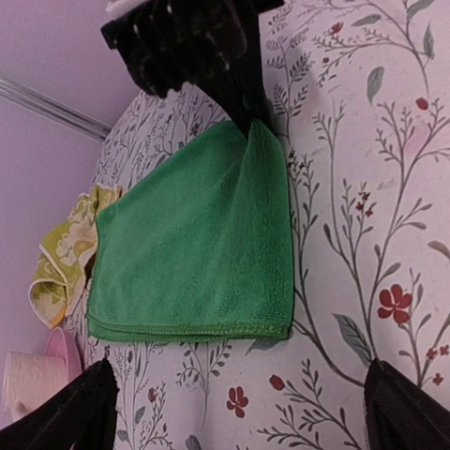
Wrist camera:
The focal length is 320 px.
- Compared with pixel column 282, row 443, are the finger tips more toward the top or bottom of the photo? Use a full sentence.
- The finger tips are closer to the top edge than pixel column 282, row 443.
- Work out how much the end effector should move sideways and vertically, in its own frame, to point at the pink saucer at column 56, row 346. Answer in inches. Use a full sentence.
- Aligning the claw with the pink saucer at column 56, row 346 in the end effector's frame takes 10.7 in to the left and 9.8 in down.
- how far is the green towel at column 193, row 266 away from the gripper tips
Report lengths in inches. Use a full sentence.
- The gap between the jaw tips and the green towel at column 193, row 266 is about 4.6 in.
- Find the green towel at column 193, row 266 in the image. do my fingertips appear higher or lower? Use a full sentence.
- In the image, the fingertips appear lower than the green towel at column 193, row 266.
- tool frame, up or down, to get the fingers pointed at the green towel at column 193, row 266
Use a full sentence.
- In the gripper's frame, pointing straight at the green towel at column 193, row 266 requires the gripper to move down.
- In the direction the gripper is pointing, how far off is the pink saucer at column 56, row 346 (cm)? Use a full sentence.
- The approach-axis offset between the TCP and the pink saucer at column 56, row 346 is 21.3 cm.
